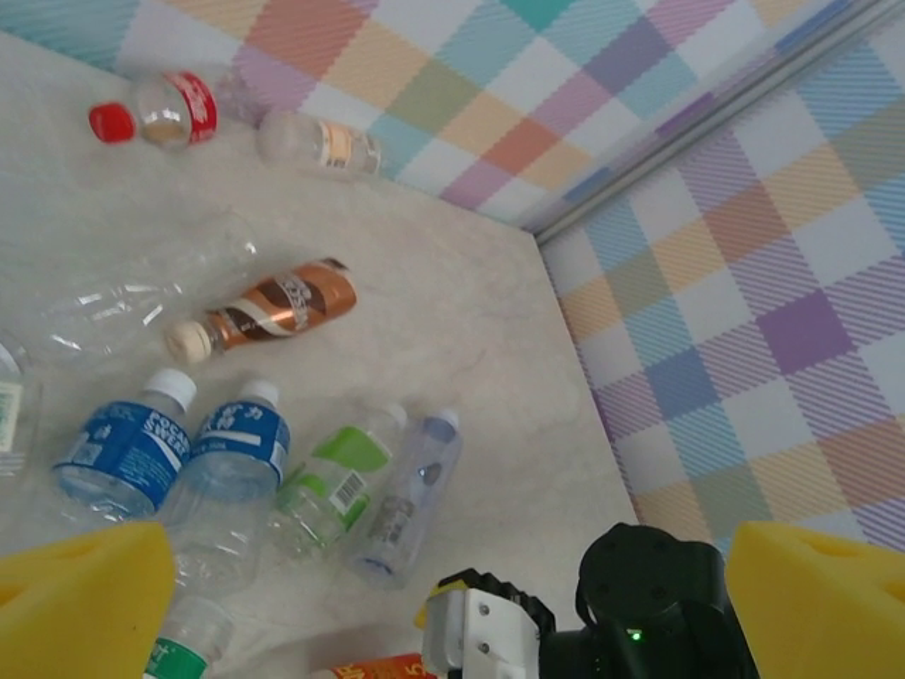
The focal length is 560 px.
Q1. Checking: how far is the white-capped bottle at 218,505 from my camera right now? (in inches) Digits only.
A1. 13.1

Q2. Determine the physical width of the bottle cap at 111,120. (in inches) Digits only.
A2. 1.3

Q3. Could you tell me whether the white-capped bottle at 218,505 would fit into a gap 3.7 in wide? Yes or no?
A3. yes

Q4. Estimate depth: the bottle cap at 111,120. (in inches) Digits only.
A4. 17.0

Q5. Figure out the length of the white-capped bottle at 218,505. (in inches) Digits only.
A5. 6.1

